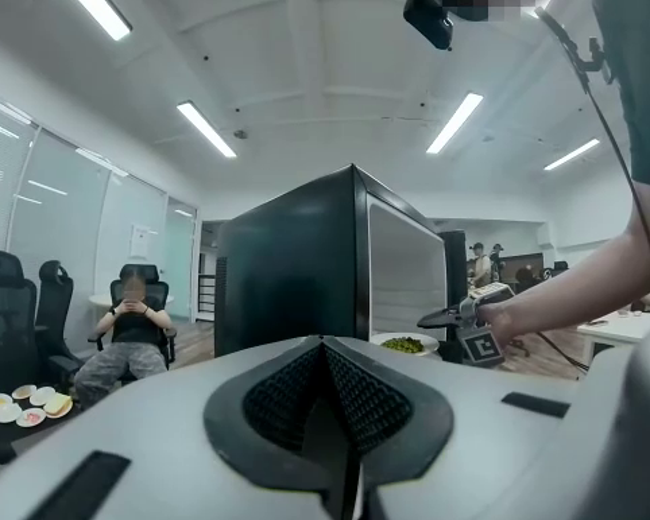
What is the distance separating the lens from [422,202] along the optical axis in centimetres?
363.7

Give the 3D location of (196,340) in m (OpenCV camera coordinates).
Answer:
(-2.032, 1.328, 2.861)

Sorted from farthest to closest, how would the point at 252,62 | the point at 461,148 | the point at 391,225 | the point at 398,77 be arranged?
the point at 461,148 > the point at 398,77 > the point at 252,62 > the point at 391,225

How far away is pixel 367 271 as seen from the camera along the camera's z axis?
17.6 centimetres

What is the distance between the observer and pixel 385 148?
11.989ft

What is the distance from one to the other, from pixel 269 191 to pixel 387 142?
254.6 cm

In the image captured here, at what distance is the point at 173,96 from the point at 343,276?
365.9 centimetres

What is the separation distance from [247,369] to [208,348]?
3316 mm

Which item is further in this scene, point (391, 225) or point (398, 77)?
point (398, 77)

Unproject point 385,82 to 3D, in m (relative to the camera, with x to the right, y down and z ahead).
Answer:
(0.901, -2.531, 2.261)

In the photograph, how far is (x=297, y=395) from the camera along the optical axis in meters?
0.09

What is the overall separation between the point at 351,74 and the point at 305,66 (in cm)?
65.0

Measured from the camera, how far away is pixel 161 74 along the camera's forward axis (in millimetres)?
1543

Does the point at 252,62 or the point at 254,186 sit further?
the point at 254,186

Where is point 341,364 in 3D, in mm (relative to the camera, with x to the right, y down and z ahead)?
(8, 51, 94)

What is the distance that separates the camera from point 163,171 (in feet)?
8.85

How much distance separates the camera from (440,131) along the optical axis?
2128 millimetres

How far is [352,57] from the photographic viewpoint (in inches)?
73.93

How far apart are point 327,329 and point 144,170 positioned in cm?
377.0

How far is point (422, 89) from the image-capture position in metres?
2.27

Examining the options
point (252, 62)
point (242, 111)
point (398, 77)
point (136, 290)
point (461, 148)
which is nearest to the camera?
point (136, 290)

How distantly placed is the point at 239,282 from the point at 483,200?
15.970 ft

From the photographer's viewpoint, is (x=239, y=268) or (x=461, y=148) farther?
(x=461, y=148)
